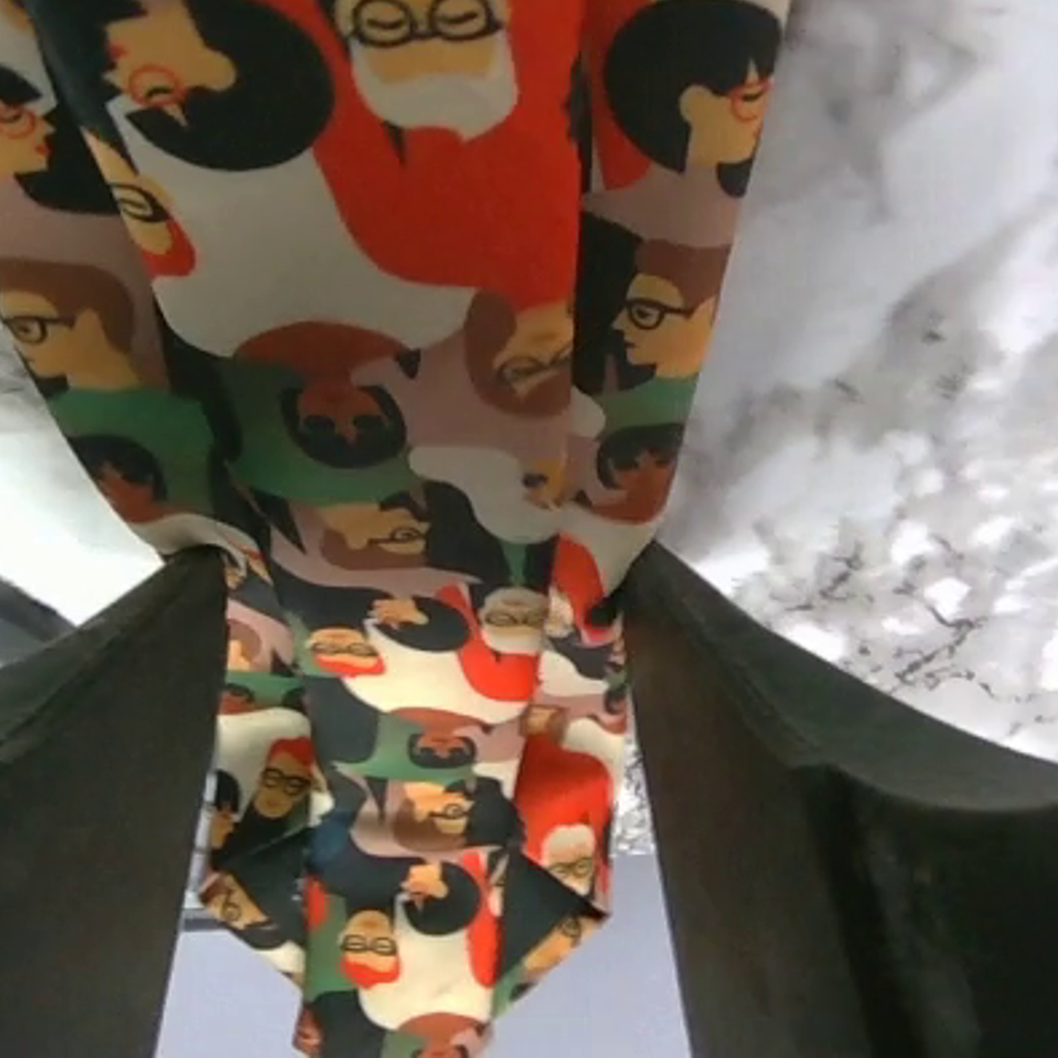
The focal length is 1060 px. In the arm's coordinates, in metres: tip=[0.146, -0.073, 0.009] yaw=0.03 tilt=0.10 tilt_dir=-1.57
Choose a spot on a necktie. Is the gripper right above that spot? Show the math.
Necktie: at (322, 105)
Spot straight below the gripper: (427, 559)
Error right in the picture ≈ -0.003 m
Error up in the picture ≈ 0.088 m
Picture right, in the arm's axes = (cos(yaw), sin(yaw)) = (cos(0.03), sin(0.03)) = (1.000, 0.030)
Picture up, in the arm's axes = (-sin(yaw), cos(yaw)) = (-0.030, 1.000)
Move = error right × picture right + error up × picture up = -0.003 × (1.000, 0.030) + 0.088 × (-0.030, 1.000) = (-0.006, 0.088) m
New position = tip + move = (0.146, -0.073) + (-0.006, 0.088) = (0.140, 0.015) m
Distance to move = √((-0.006)² + 0.088²) = 0.088 m
Lined up (within 0.02 m)? 0.088 ≥ 0.02, so no
